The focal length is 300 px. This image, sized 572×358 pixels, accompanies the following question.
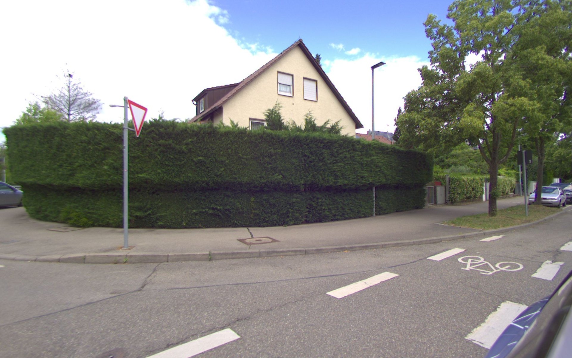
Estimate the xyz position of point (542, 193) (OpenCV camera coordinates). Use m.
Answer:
(15.14, 1.01, 17.22)

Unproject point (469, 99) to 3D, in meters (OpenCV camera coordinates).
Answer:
(7.77, -3.04, 12.24)

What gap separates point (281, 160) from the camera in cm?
900

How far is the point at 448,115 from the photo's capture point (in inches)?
508

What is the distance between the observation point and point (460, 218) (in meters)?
10.9

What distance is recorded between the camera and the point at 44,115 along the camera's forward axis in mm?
27339

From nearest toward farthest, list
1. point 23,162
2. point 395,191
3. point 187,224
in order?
point 187,224 → point 23,162 → point 395,191

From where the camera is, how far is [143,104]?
22.6 ft

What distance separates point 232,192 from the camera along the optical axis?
8793mm

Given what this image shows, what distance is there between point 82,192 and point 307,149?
692cm

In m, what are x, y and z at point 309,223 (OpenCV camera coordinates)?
(0.87, 1.48, 9.60)

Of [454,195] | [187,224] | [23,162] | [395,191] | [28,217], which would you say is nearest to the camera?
[187,224]

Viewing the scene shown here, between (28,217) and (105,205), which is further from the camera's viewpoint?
(28,217)

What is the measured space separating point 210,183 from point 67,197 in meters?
4.61

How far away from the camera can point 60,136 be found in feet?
28.1

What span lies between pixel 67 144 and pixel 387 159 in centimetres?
1115

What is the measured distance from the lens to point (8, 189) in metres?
14.5

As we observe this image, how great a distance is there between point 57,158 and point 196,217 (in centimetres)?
441

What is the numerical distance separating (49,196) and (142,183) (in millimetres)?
3776

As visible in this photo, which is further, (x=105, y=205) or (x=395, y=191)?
(x=395, y=191)

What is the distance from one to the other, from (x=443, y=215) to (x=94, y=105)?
4116 cm

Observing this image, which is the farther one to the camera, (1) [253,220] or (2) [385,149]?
(2) [385,149]

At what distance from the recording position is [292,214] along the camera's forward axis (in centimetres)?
946
